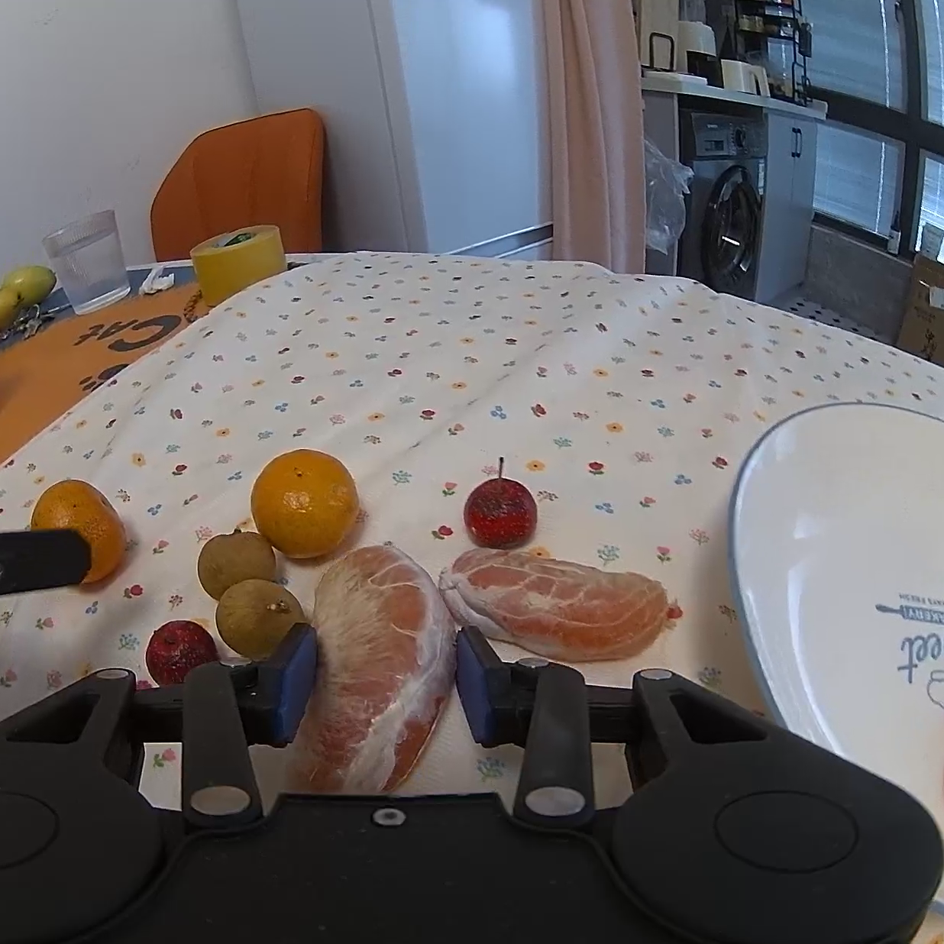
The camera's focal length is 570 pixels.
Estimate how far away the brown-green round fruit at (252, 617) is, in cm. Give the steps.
Real size ≈ 2.5 cm
Edges: (226, 644), (283, 588)
Size in the image = √((283 - 226)² + (644 - 588)²) = 80 px
Distance from the camera = focal length · real size / size in the image = 570 · 2.5 / 80 = 17.8 cm
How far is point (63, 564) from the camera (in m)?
0.157
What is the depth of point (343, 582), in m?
0.152
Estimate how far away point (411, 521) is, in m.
0.219
